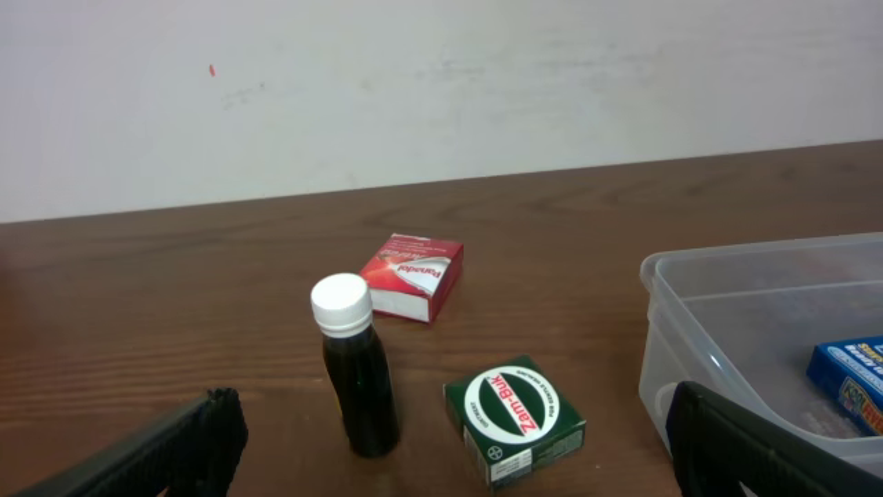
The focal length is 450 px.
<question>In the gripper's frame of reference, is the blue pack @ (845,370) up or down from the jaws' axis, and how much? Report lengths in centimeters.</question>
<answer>down 10.7</answer>
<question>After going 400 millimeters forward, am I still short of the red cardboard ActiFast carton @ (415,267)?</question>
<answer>No</answer>
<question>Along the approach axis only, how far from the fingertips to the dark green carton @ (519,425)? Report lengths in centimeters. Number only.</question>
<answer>11.1</answer>
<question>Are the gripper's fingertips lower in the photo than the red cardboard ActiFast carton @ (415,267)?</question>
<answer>Yes</answer>
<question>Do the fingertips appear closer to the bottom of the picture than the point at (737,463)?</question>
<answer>No</answer>
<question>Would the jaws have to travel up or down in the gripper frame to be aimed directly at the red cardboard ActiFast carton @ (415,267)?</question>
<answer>down</answer>
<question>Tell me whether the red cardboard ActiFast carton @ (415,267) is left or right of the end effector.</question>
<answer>left</answer>
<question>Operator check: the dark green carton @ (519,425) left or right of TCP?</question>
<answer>right</answer>
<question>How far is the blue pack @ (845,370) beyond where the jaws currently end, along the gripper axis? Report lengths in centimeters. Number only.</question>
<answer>13.3</answer>
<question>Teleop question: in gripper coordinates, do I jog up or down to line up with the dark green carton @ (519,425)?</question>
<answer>down</answer>
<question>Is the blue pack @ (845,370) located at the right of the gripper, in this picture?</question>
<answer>Yes</answer>
